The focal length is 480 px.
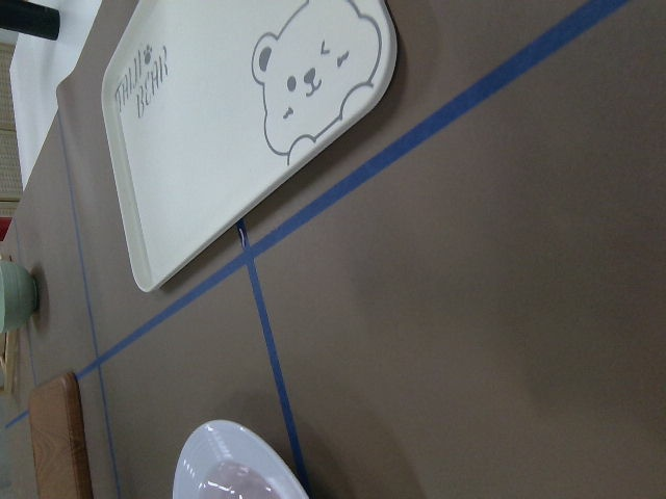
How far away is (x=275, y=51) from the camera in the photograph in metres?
0.331

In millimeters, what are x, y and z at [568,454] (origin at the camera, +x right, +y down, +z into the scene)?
(97, 86, 199)

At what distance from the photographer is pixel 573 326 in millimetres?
196

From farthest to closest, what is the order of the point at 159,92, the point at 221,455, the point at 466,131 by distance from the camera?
the point at 159,92 → the point at 221,455 → the point at 466,131

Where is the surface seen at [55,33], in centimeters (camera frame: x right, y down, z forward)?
(-64.5, -49.7, 111.0)

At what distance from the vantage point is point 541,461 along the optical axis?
0.682ft

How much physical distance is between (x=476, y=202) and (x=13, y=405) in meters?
1.257

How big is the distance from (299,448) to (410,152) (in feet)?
0.703

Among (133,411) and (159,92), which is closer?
(159,92)

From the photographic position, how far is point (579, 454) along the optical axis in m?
0.196

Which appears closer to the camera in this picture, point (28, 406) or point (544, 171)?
point (544, 171)

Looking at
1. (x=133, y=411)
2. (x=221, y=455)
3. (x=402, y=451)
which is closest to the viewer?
(x=402, y=451)

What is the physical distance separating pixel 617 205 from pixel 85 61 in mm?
667

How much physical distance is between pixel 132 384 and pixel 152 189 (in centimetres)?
23.2

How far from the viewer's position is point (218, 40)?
38.6 cm

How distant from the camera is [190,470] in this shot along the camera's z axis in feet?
1.246

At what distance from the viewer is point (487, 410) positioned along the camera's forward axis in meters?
0.226

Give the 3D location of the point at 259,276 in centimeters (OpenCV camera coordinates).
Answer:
(-5.6, 2.1, 35.8)

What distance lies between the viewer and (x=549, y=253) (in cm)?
20.2

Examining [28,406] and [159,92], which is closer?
[159,92]

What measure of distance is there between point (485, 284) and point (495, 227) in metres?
0.027

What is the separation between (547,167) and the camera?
20.1 cm

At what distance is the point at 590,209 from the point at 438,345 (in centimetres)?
9.8
